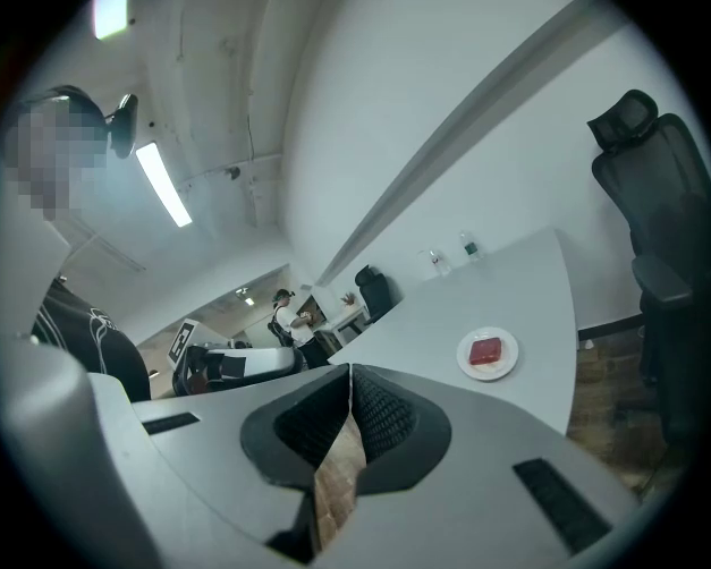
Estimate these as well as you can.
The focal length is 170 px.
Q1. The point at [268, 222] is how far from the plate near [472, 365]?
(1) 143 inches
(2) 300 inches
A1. (1)

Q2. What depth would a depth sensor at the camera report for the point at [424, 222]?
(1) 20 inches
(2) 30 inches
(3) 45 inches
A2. (3)

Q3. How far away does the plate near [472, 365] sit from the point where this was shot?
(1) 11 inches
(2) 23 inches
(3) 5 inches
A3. (1)

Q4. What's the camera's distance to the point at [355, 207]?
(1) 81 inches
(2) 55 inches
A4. (2)

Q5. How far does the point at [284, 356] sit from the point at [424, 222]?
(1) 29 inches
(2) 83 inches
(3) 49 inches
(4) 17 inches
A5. (3)

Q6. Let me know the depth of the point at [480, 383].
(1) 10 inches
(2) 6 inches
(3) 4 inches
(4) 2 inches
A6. (1)

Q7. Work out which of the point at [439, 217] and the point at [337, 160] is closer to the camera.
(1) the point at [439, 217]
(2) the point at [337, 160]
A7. (1)

